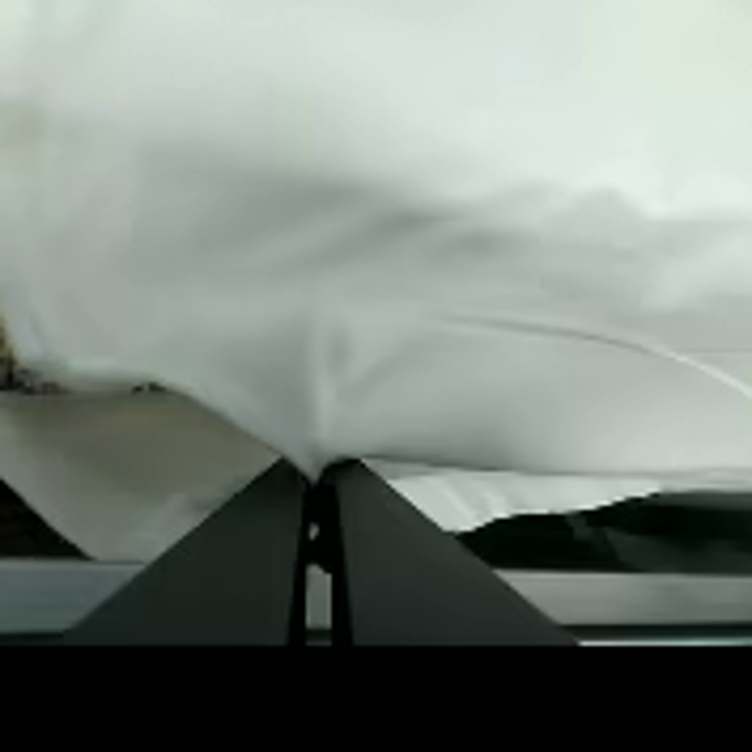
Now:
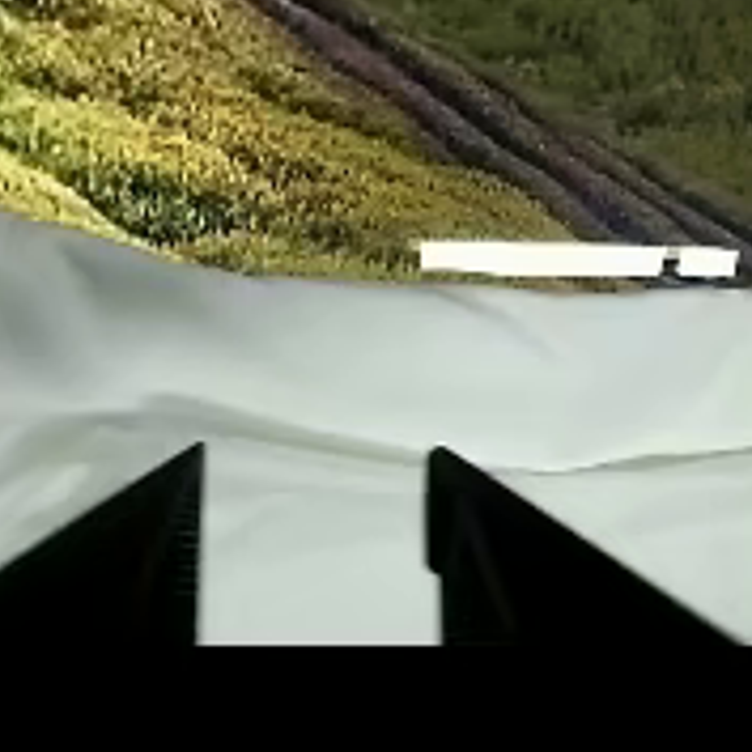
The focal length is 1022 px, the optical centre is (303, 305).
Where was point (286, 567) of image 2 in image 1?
out of view
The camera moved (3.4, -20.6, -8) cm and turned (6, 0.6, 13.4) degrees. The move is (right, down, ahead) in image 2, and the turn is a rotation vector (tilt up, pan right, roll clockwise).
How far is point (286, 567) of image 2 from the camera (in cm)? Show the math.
Same point in image 1: out of view, so can't triangulate
Depth by eye ~ 34.0 cm
